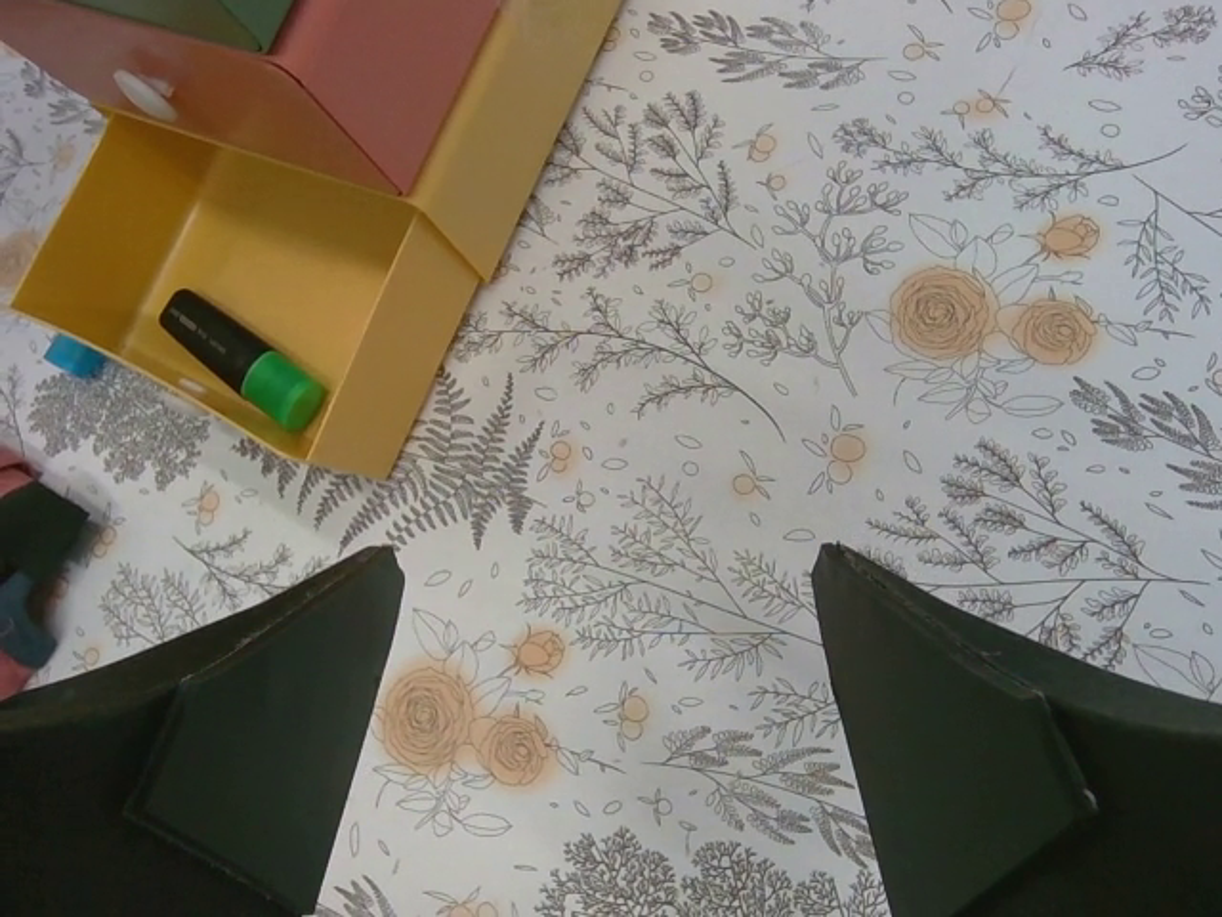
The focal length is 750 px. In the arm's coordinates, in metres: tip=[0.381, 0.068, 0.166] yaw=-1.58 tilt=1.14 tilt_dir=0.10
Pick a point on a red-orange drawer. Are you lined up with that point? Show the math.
Red-orange drawer: pixel (354, 90)
Going straight down, the gripper lands at: (702, 611)
Error right in the image ≈ -0.086 m
Error up in the image ≈ 0.151 m
Image right, in the arm's axes = (cos(yaw), sin(yaw)) = (cos(-1.58), sin(-1.58)) = (-0.009, -1.000)
Image up, in the arm's axes = (-sin(yaw), cos(yaw)) = (1.000, -0.009)
Move = error right * image right + error up * image up = -0.086 * (-0.009, -1.000) + 0.151 * (1.000, -0.009) = (0.152, 0.085) m
Goal = tip + move = (0.381, 0.068) + (0.152, 0.085) = (0.533, 0.153) m
Distance to move = sqrt(0.152^2 + 0.085^2) = 0.174 m
Lined up (within 0.02 m)? 0.174 >= 0.02, so no
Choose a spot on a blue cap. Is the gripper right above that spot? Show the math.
Blue cap: pixel (79, 363)
Going straight down, the gripper lands at: (702, 611)
Error right in the image ≈ -0.315 m
Error up in the image ≈ 0.129 m
Image right, in the arm's axes = (cos(yaw), sin(yaw)) = (cos(-1.58), sin(-1.58)) = (-0.009, -1.000)
Image up, in the arm's axes = (-sin(yaw), cos(yaw)) = (1.000, -0.009)
Move = error right * image right + error up * image up = -0.315 * (-0.009, -1.000) + 0.129 * (1.000, -0.009) = (0.132, 0.314) m
Goal = tip + move = (0.381, 0.068) + (0.132, 0.314) = (0.513, 0.382) m
Distance to move = sqrt(0.132^2 + 0.314^2) = 0.341 m
Lined up (within 0.02 m)? 0.341 >= 0.02, so no
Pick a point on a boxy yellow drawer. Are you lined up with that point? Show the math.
Boxy yellow drawer: pixel (333, 268)
Going straight down, the gripper lands at: (702, 611)
Error right in the image ≈ -0.176 m
Error up in the image ≈ 0.168 m
Image right, in the arm's axes = (cos(yaw), sin(yaw)) = (cos(-1.58), sin(-1.58)) = (-0.009, -1.000)
Image up, in the arm's axes = (-sin(yaw), cos(yaw)) = (1.000, -0.009)
Move = error right * image right + error up * image up = -0.176 * (-0.009, -1.000) + 0.168 * (1.000, -0.009) = (0.170, 0.174) m
Goal = tip + move = (0.381, 0.068) + (0.170, 0.174) = (0.551, 0.242) m
Distance to move = sqrt(0.170^2 + 0.174^2) = 0.243 m
Lined up (within 0.02 m)? 0.243 >= 0.02, so no
